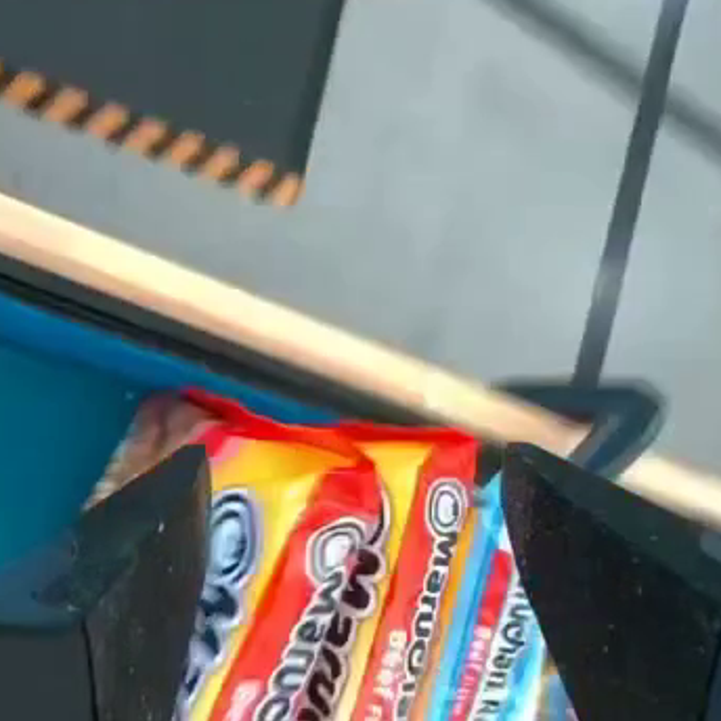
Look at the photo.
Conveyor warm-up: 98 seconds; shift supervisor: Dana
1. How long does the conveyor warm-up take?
98 seconds
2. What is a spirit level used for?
Checking whether a surface is level
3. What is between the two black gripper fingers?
Colourful Maruchan packets
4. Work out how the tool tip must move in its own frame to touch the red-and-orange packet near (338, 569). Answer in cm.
left: 0.1, down: 5.7, forward: 4.7
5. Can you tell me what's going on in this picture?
Two black gripper fingers are positioned around a row of bright Maruchan packets beside a blue surface, with a pale strip and a grey background beyond.
